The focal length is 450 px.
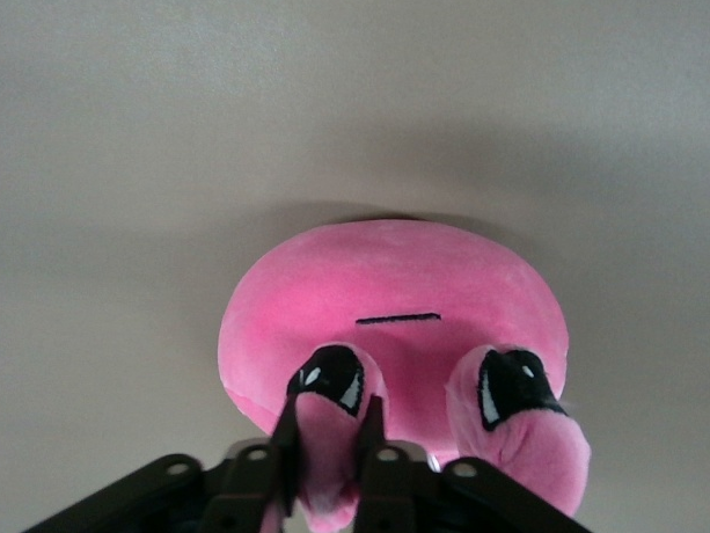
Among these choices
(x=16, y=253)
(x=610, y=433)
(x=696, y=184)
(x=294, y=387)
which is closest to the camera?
(x=294, y=387)

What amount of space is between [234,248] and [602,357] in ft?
0.933

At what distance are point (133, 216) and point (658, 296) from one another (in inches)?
14.61

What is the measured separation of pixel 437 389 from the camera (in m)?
0.186

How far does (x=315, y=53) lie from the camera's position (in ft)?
0.867

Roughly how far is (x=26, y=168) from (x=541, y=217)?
13.33 inches

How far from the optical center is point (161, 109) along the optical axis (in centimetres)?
27.7

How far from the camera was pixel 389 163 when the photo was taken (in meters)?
0.287

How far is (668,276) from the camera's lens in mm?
312

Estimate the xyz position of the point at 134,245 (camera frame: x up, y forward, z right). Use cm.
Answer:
(1.5, 30.9, -15.1)

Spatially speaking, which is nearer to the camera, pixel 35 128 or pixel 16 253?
pixel 35 128

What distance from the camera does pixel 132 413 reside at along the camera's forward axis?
361 millimetres

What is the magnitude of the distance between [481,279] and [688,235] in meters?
0.199

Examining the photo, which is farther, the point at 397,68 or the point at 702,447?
the point at 702,447

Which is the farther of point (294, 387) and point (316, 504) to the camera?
point (294, 387)

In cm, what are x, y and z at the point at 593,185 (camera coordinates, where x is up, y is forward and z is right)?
(5.3, 29.0, 15.6)

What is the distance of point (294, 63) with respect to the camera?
0.873 feet

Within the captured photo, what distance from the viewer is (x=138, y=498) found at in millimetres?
100

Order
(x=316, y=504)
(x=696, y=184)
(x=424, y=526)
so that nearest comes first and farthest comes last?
(x=424, y=526)
(x=316, y=504)
(x=696, y=184)

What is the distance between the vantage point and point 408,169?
288 mm

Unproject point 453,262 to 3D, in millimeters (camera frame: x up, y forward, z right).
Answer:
(2, 207, 46)

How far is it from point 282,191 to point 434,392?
0.554 feet

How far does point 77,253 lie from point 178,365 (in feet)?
0.354
